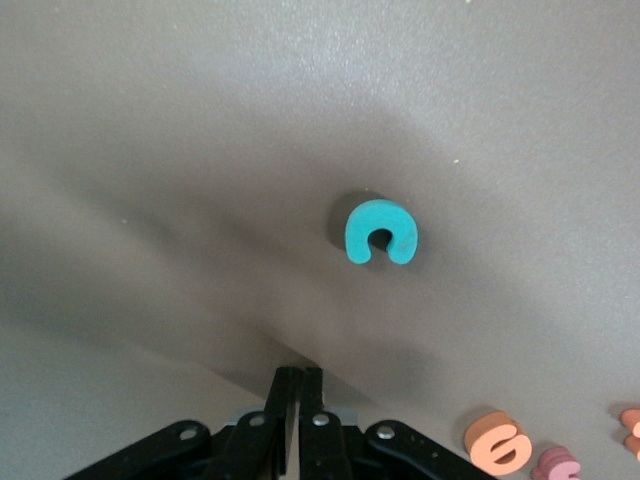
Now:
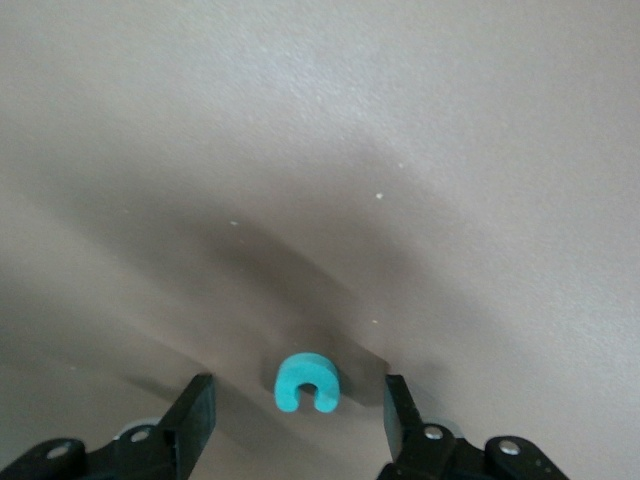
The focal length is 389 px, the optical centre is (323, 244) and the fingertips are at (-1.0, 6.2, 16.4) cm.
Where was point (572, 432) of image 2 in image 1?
out of view
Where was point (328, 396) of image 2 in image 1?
[405, 243]
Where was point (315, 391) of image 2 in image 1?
[388, 242]
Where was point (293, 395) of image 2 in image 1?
[365, 243]
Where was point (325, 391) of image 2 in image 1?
[401, 238]
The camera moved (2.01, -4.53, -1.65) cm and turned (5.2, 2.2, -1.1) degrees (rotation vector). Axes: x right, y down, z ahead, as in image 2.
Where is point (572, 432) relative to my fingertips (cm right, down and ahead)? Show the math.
Same point in image 1: out of view, so can't triangulate
Depth by eye: about 16.0 cm
Right of the camera: about 10.4 cm
Down from the camera: about 7.8 cm
From the fingertips = (right, down, depth) - fingertips = (10.4, 7.8, 16.0) - (-1.0, 6.2, 16.4) = (11.4, 1.6, -0.4) cm
Would closing now pinch that exact spot? no
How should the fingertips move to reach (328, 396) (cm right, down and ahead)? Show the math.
Same point in image 1: (405, 243)
Lens distortion: small
Without the rotation = (405, 243) rotated by (-5.2, -2.2, 1.1) degrees = (389, 280)
Disparity in y = 280 - 396 = -116 px
Pixels from centre = 280 - 244 = 36 px
Depth = (focal length * move down - pixels from centre * move ahead) / disparity = (389 * (-4.53) - 36 * (-1.65)) / (-116) = (-1762.17 - (-59.4)) / (-116) = -1702.77 / (-116) = 14.7 cm
Right of the camera = (x - centre x) * depth / focal length = (328 - 323) * 14.7 / 389 = 0.2 cm
Down from the camera = (y - centre y) * depth / focal length = (396 - 244) * 14.7 / 389 = 5.7 cm
From the fingertips = (right, down, depth) - fingertips = (0.2, 5.7, 14.7) - (-1.0, 6.2, 16.4) = (1.2, -0.5, -1.7) cm
Would closing now pinch that exact spot? yes
